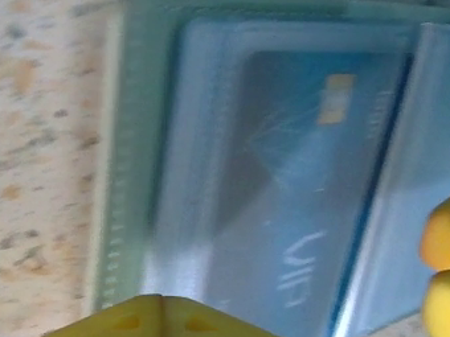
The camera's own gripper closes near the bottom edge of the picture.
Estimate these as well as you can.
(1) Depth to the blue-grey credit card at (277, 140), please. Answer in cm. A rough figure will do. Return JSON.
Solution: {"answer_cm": 9}
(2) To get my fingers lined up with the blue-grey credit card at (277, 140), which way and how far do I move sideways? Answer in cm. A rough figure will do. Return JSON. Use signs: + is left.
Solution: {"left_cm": -2}
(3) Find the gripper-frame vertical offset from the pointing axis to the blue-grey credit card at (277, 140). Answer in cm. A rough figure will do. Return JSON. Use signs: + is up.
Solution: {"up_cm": 3}
